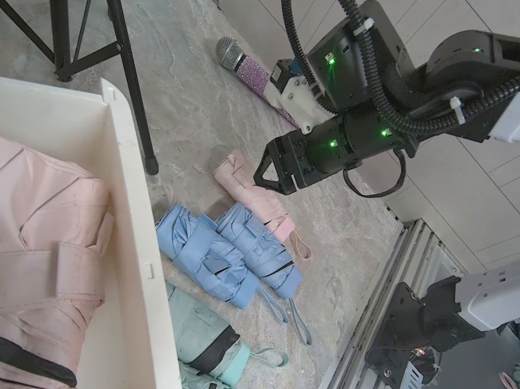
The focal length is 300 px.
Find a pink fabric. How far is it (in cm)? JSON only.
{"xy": [235, 172], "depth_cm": 47.2}
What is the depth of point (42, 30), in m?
0.441
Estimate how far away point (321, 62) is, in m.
0.280
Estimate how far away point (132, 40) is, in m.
0.522
